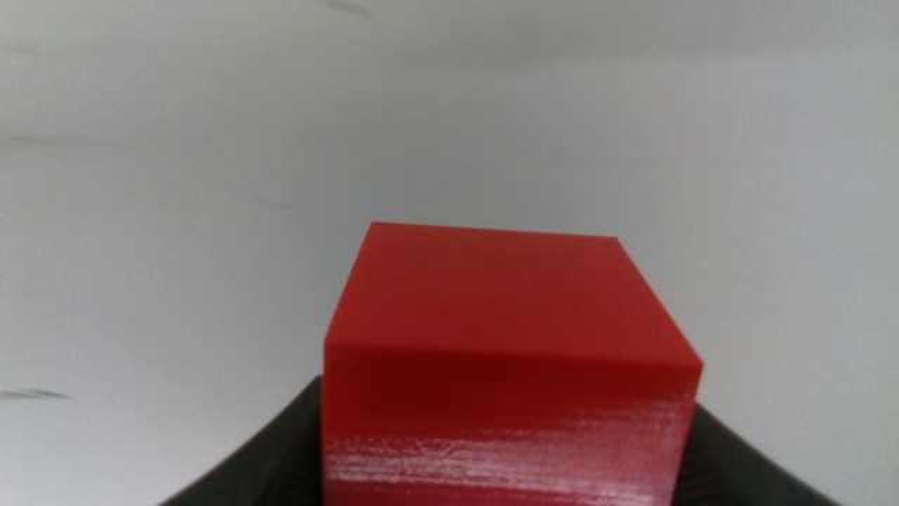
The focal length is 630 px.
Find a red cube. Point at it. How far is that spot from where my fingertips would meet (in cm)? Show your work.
Where the fingertips would meet: at (479, 427), depth ≈ 11.9 cm
Red cube: at (507, 350), depth ≈ 8.4 cm
Ahead = object depth - fingertip depth = 8.4 - 11.9 = -3.5 cm
Right of the fingertips ≈ 0.2 cm
Down from the fingertips ≈ -2.0 cm
Distance = √(ahead² + right² + down²) = √((-3.5)² + 0.2² + (-2.0)²) = 4.0 cm
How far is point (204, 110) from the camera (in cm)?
20.2
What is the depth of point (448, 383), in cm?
8.4
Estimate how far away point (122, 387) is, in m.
0.224
